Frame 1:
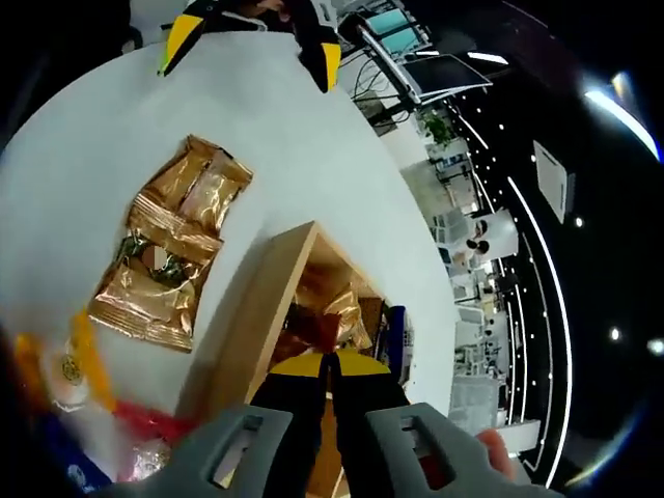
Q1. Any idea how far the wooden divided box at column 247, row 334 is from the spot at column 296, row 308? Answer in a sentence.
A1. distance from the wooden divided box at column 247, row 334 to the spot at column 296, row 308 is roughly 44 millimetres

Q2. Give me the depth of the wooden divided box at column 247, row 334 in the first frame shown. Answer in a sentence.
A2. Looking through the camera, the wooden divided box at column 247, row 334 in the first frame shown is about 109 millimetres away.

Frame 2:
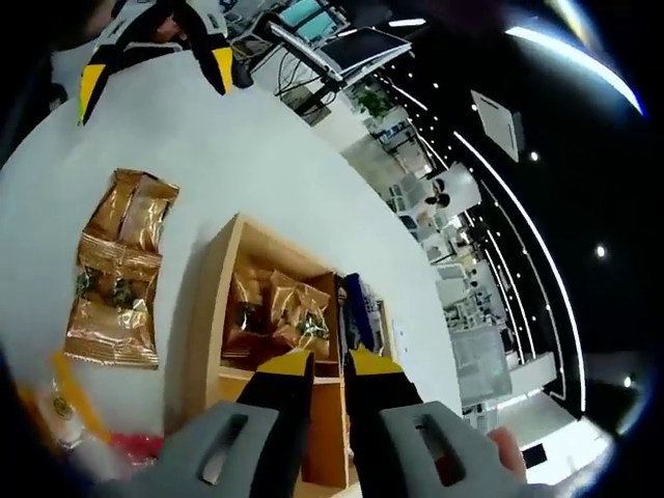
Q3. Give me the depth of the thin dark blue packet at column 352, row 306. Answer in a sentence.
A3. Looking through the camera, the thin dark blue packet at column 352, row 306 is about 180 millimetres away.

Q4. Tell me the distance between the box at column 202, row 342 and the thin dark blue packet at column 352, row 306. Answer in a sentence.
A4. Going straight from the box at column 202, row 342 to the thin dark blue packet at column 352, row 306 covers 122 millimetres.

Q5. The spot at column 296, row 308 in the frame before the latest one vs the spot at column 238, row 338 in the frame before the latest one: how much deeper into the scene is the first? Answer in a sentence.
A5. The depth of the spot at column 296, row 308 in the frame before the latest one exceeds that of the spot at column 238, row 338 in the frame before the latest one by 36 millimetres.

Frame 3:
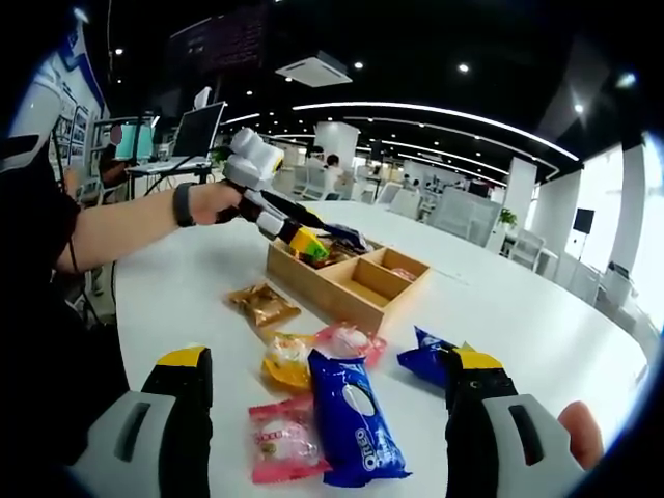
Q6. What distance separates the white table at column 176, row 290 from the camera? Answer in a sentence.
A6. The white table at column 176, row 290 is at a depth of 240 millimetres.

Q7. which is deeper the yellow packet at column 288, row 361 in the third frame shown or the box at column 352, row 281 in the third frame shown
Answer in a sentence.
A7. Measured from the camera, the farther of the yellow packet at column 288, row 361 in the third frame shown and the box at column 352, row 281 in the third frame shown is the box.

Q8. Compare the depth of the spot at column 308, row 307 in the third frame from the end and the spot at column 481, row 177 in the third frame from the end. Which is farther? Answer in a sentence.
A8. Comparing how far the spot at column 308, row 307 in the third frame from the end and the spot at column 481, row 177 in the third frame from the end are from the camera, the farther is the spot at column 481, row 177 in the third frame from the end.

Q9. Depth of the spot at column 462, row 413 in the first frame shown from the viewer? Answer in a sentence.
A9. Judging by eye, the spot at column 462, row 413 in the first frame shown is 733 millimetres from the camera.

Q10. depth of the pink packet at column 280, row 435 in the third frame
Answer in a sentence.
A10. The pink packet at column 280, row 435 in the third frame appears at a camera distance of 99 millimetres.

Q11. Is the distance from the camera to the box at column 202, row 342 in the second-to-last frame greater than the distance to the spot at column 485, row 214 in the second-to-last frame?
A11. no

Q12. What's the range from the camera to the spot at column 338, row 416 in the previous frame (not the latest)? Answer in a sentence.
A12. Looking through the camera, the spot at column 338, row 416 in the previous frame (not the latest) is about 128 millimetres away.

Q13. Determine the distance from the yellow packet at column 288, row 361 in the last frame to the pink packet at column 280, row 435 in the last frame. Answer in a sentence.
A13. From the yellow packet at column 288, row 361 in the last frame to the pink packet at column 280, row 435 in the last frame it is 73 millimetres.

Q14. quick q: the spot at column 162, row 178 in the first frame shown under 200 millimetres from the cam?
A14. yes

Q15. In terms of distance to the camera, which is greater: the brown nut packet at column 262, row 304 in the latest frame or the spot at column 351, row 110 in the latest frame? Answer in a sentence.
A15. Looking at the brown nut packet at column 262, row 304 in the latest frame and the spot at column 351, row 110 in the latest frame, the one further back is the spot at column 351, row 110 in the latest frame.

